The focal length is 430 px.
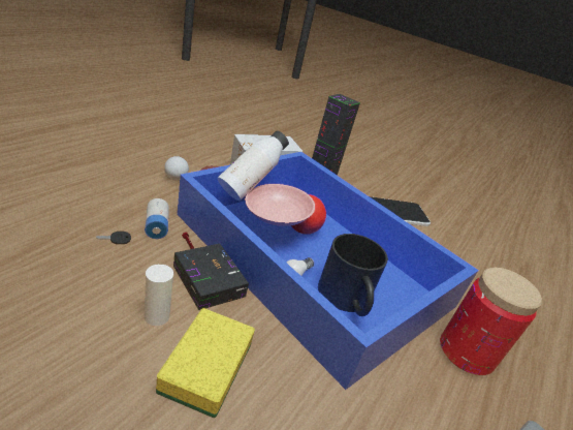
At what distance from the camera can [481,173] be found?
113.8cm

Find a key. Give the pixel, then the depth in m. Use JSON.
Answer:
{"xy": [117, 238], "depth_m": 0.608}

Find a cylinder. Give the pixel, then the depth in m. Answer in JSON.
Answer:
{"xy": [158, 295], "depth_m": 0.472}

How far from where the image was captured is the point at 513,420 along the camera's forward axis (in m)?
0.498

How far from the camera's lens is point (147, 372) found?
17.58 inches

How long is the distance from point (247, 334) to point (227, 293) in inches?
3.11

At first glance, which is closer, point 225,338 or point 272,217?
point 225,338

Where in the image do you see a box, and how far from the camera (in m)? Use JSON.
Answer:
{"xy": [335, 131], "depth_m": 0.802}

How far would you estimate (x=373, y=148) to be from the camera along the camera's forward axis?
3.673 ft

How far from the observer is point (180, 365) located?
428mm

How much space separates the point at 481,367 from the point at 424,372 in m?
0.070

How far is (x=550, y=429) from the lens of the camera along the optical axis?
0.498 meters

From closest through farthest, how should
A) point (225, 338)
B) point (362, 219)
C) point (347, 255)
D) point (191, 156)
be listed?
point (225, 338) < point (347, 255) < point (362, 219) < point (191, 156)

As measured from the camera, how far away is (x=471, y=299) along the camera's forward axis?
51.7cm

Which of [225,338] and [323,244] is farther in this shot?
[323,244]

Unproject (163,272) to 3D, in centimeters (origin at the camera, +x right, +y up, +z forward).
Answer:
(-13.8, -6.4, 47.6)

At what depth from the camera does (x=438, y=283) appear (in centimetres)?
64.7

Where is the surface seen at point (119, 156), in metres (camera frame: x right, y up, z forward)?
(-0.317, 0.110, 0.806)

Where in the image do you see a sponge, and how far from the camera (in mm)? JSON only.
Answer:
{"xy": [205, 363], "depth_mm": 437}

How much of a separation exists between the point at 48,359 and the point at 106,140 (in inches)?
20.57

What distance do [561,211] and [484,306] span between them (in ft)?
2.311
